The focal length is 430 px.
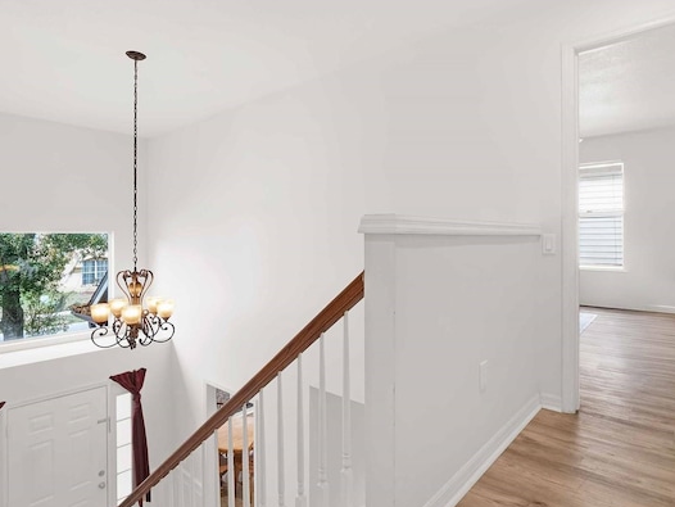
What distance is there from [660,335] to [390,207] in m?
2.99

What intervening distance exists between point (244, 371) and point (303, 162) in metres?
2.23

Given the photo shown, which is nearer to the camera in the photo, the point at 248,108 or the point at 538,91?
the point at 538,91

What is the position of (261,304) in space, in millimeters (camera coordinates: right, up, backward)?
(-737, -495, -4301)

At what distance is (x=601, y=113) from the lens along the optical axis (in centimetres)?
444

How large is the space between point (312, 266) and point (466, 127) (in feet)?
5.77

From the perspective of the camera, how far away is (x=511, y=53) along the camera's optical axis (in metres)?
2.50

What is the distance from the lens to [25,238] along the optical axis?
4.94m

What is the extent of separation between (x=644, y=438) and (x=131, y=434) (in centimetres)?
529

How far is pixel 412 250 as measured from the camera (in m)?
1.37

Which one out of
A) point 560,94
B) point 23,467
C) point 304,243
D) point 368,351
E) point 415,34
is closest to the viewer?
point 368,351

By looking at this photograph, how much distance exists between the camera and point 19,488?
4.57 meters

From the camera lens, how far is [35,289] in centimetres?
503

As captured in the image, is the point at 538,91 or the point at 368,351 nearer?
the point at 368,351

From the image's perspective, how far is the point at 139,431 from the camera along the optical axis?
17.4 feet

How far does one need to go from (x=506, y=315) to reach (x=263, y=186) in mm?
2843

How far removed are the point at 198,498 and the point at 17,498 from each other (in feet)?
6.36

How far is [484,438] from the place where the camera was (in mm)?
1832

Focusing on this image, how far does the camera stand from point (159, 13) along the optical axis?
2.64 metres

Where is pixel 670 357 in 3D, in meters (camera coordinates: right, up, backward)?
(2.58, -0.80, -3.22)

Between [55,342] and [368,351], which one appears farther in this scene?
[55,342]

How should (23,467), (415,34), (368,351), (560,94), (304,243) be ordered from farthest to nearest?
(23,467), (304,243), (415,34), (560,94), (368,351)

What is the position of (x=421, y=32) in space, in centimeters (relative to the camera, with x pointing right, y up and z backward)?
(57, 150, -283)
